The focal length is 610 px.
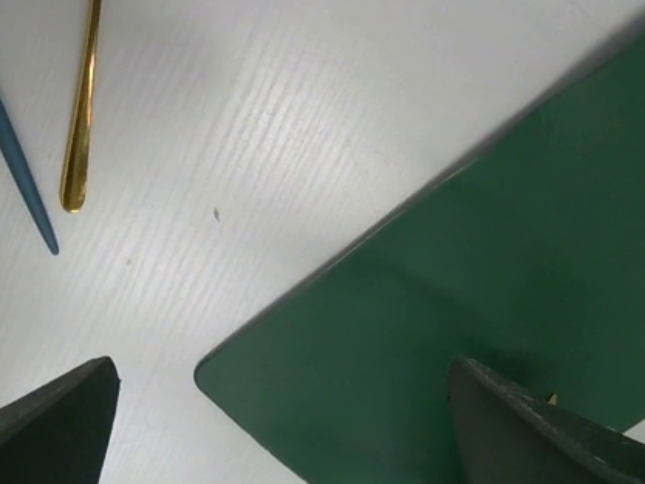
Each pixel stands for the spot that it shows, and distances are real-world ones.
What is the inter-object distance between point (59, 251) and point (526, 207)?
0.258 meters

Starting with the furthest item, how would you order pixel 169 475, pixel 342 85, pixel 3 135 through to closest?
pixel 169 475
pixel 342 85
pixel 3 135

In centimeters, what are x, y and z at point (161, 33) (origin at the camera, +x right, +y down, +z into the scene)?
(-7.0, -9.0, 26.8)

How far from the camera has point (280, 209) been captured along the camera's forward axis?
317 mm

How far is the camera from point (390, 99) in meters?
0.311

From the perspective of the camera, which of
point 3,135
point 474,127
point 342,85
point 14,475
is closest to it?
point 14,475

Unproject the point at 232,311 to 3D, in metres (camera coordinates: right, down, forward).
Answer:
(-0.050, 0.039, 0.334)

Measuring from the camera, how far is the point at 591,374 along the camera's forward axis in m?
0.439

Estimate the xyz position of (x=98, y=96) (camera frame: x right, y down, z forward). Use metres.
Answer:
(-0.099, -0.064, 0.270)

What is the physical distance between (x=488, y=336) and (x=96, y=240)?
9.78 inches

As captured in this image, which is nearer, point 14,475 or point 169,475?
point 14,475

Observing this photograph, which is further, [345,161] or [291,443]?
[291,443]

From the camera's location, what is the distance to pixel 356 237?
0.338 meters

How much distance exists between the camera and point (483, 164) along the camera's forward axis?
340 mm

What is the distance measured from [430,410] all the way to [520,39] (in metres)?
0.234

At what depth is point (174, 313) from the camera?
0.324 m

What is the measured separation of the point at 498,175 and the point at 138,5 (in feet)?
0.671

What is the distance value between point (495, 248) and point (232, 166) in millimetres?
166

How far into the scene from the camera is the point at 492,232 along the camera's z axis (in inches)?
14.24

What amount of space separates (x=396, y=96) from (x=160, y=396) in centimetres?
21.0

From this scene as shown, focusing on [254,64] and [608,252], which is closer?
[254,64]

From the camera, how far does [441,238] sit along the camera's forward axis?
352 mm

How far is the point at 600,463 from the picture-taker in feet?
0.271
